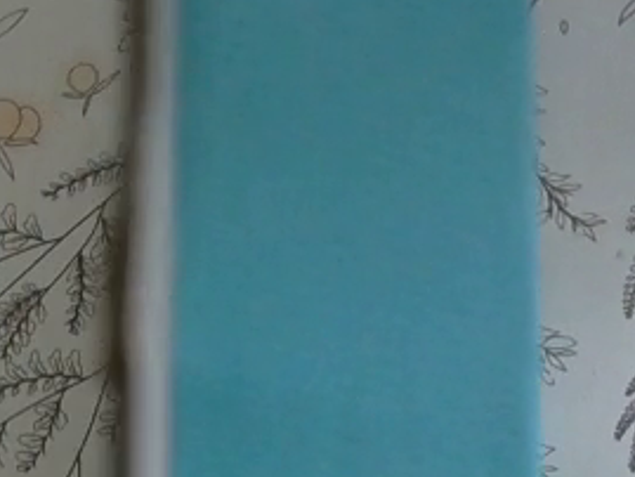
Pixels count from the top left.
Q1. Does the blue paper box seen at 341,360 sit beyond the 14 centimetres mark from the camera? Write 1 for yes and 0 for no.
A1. 0

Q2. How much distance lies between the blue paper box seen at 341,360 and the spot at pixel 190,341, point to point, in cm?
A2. I'd say 1.1 centimetres.

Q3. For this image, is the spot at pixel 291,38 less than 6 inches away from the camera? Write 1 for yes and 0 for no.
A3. 1

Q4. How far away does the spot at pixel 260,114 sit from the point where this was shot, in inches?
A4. Maybe 2.8 inches.

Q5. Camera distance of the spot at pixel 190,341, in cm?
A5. Its depth is about 6.6 centimetres.

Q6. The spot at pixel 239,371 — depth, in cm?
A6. Roughly 6.6 centimetres.

